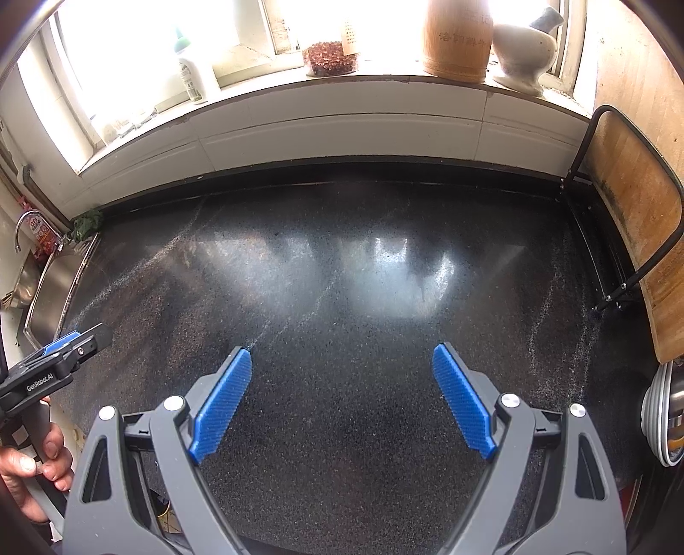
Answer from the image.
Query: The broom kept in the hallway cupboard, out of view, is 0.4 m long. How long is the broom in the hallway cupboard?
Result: The broom in the hallway cupboard is 0.4 m long.
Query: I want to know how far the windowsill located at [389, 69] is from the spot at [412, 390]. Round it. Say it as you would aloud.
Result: Forty centimetres.
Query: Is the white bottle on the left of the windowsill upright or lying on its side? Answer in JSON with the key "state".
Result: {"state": "upright"}
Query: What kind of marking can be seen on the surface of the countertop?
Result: The countertop has fine pale speckles and some whitish streaks.
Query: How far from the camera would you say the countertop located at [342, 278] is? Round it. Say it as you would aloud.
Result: Thirty-two centimetres.
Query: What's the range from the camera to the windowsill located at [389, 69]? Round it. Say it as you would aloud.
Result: Twenty-six centimetres.
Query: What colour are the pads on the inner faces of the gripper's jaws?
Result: The pads on the gripper's jaws are blue.
